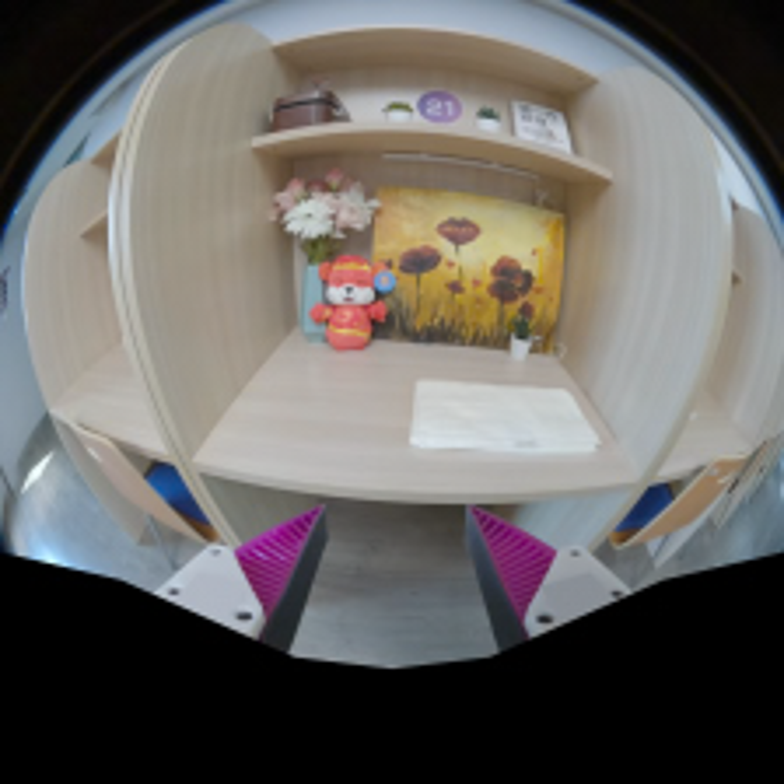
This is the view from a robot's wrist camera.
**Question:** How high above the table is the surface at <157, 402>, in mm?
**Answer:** 116 mm.

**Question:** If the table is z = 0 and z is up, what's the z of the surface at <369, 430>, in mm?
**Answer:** 0 mm.

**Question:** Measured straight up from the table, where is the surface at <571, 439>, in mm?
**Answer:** 17 mm.

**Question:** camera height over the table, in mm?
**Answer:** 322 mm.

